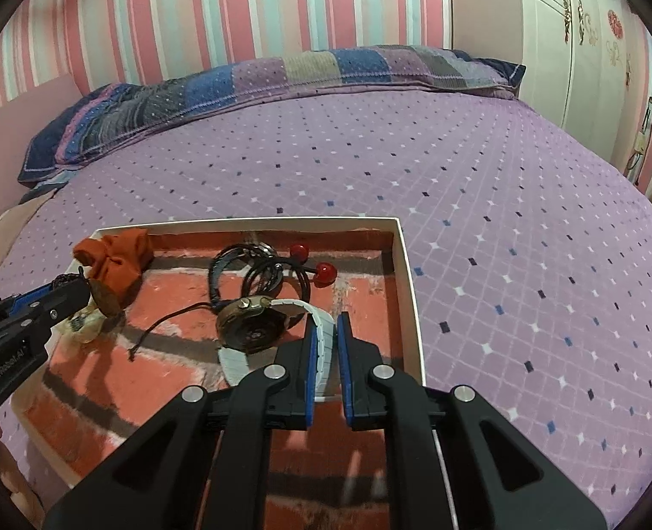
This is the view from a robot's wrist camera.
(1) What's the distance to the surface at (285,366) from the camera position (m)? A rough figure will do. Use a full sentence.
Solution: The camera is separated from the surface at (285,366) by 0.09 metres.
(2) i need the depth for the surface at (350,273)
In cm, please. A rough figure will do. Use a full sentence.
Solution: The surface at (350,273) lies at roughly 20 centimetres from the camera.
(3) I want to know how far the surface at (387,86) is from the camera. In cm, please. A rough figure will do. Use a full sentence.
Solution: The z-distance from the camera to the surface at (387,86) is 68 centimetres.
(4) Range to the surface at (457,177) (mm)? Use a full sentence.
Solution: From where the picture was taken, the surface at (457,177) is about 297 millimetres away.
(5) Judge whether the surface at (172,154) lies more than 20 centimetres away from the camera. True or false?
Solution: True
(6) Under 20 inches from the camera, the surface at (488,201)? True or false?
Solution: True
